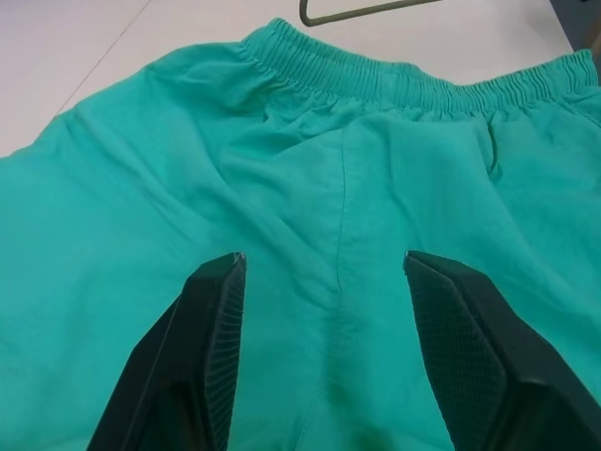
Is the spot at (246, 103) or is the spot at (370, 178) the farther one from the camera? The spot at (246, 103) is further away.
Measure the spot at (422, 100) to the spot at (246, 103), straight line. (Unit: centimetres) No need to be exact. Around 11cm.
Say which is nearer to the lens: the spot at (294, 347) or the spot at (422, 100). That's the spot at (294, 347).
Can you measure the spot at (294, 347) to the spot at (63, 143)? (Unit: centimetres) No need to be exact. Somewhere around 18cm.
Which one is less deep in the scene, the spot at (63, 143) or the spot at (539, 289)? The closer one is the spot at (539, 289).
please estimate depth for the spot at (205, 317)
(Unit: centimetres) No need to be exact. Its depth is about 7cm.
